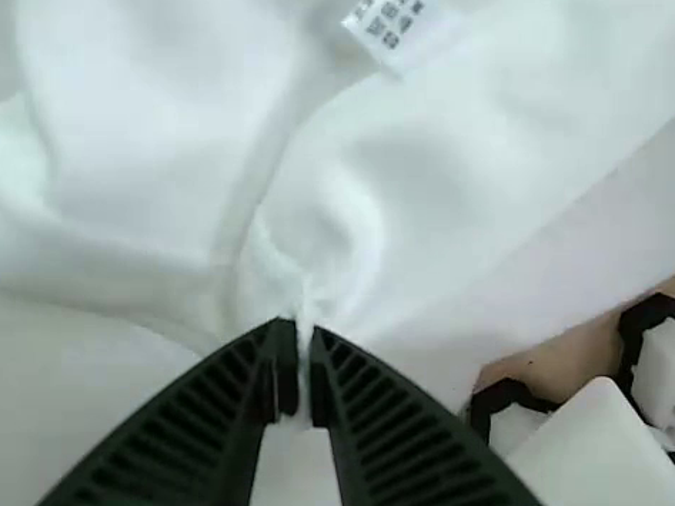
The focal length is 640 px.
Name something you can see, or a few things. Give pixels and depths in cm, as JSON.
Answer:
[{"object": "brown mount", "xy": [570, 365], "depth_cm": 21.7}, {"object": "white shirt", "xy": [236, 164], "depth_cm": 15.7}]

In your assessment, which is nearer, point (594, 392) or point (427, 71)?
point (427, 71)

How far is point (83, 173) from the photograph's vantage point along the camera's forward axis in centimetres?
14.5

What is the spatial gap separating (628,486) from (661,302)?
0.209ft

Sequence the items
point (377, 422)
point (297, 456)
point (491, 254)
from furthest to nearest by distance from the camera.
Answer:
1. point (297, 456)
2. point (491, 254)
3. point (377, 422)

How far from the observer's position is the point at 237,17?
145 millimetres

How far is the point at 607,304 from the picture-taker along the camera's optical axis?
7.92 inches

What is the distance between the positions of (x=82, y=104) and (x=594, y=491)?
6.27 inches

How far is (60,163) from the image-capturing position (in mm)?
144

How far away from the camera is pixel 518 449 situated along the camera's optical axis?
196 mm

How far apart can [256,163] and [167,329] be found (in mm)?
56

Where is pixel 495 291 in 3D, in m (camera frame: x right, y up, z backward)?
(0.047, -0.011, -0.192)

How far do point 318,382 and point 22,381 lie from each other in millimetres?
106

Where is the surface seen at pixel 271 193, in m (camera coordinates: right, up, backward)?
(-0.016, 0.015, -0.159)

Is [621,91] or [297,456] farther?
[297,456]

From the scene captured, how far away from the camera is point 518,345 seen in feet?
0.67

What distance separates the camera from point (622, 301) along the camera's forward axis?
20.2 cm

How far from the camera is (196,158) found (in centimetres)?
15.3
